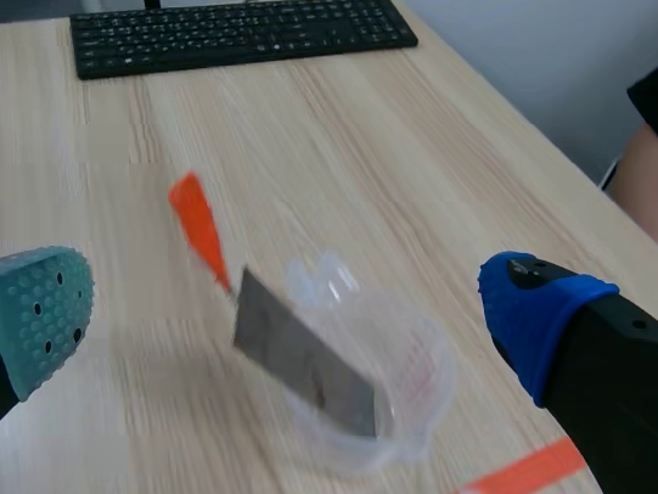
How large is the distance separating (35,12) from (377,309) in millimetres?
940

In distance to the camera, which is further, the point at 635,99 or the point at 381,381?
the point at 635,99

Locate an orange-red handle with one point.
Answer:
[196,223]

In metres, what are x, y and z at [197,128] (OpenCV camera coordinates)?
(-0.135, -0.122, 0.492)

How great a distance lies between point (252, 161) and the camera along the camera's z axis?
18.46 inches

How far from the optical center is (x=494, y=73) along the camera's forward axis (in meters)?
0.78

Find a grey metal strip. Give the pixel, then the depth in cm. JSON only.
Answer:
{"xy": [302, 355], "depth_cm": 25.7}

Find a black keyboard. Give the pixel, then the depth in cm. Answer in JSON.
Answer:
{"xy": [240, 31], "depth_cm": 59.5}

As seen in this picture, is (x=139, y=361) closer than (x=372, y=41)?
Yes

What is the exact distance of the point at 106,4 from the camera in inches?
36.42

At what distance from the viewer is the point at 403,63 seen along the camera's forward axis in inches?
24.04

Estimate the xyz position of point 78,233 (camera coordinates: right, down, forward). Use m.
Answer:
(-0.207, -0.012, 0.392)

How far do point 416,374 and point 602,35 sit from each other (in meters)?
0.63

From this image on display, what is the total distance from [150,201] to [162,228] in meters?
0.04

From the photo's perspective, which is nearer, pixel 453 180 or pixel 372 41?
pixel 453 180

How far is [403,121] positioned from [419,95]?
5.8cm

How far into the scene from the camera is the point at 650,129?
593 mm

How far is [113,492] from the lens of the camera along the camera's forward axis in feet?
0.90

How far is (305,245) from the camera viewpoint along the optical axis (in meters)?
0.41

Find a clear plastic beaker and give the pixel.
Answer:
(403, 388)

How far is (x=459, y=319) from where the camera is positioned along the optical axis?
1.227 ft
